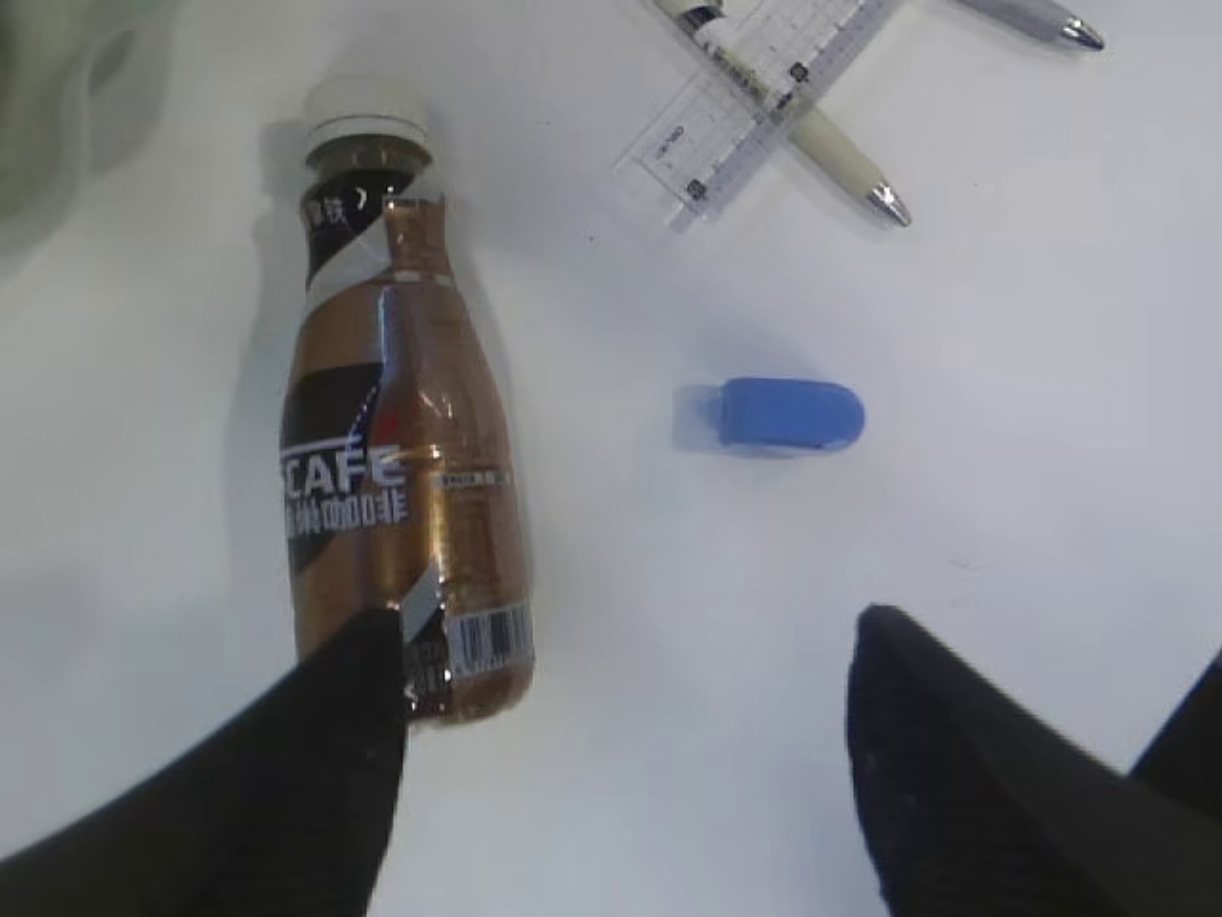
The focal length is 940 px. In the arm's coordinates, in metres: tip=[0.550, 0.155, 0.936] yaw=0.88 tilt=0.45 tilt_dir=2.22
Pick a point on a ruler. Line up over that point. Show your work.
Ruler: pixel (757, 98)
Where the gripper would land: (562, 569)
Gap right in the image ≈ 0.058 m
Gap up in the image ≈ 0.145 m
Image right, in the arm's axes = (cos(yaw), sin(yaw)) = (cos(0.88), sin(0.88)) = (0.637, 0.771)
Image up, in the arm's axes = (-sin(yaw), cos(yaw)) = (-0.771, 0.637)
Move = gap right × image right + gap up × image up = 0.058 × (0.637, 0.771) + 0.145 × (-0.771, 0.637) = (-0.075, 0.137) m
Goal = tip + move = (0.550, 0.155) + (-0.075, 0.137) = (0.475, 0.292) m
Distance to move = √((-0.075)² + 0.137²) = 0.156 m
Lined up before the move (within 0.02 m)? 0.156 ≥ 0.02, so no
